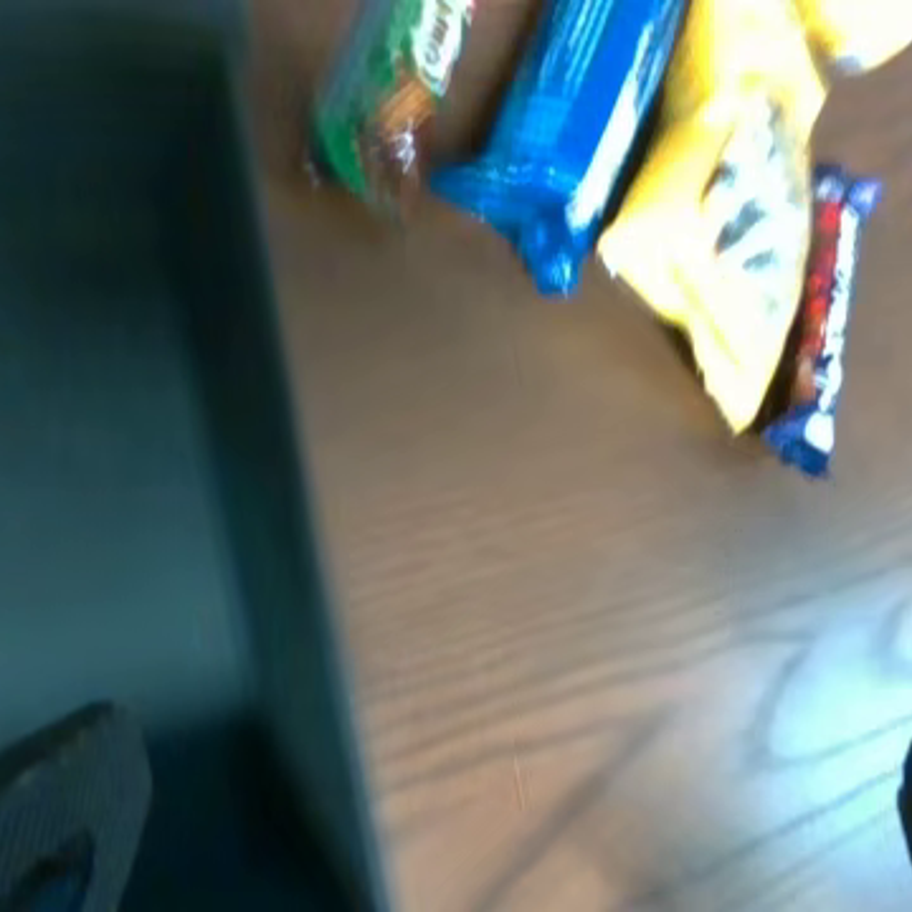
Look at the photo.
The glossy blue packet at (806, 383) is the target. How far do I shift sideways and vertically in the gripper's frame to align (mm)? right 115mm, then down 46mm
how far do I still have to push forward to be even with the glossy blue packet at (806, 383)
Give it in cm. approximately 24cm
